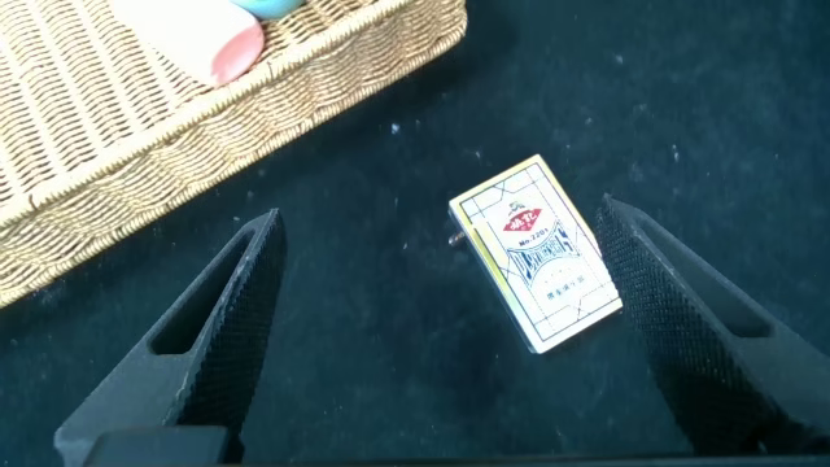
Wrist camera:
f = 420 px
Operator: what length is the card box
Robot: 4 inches.
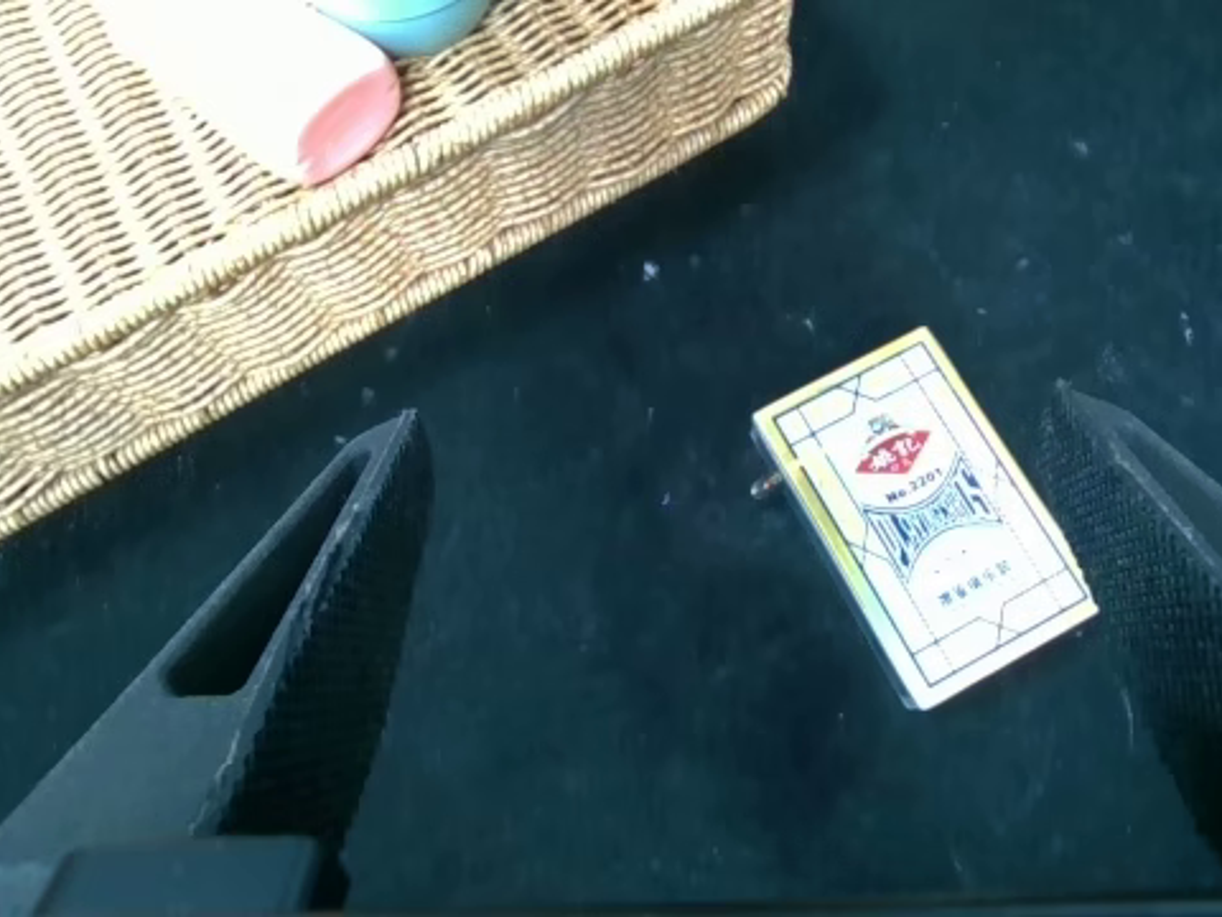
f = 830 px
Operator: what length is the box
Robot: 4 inches.
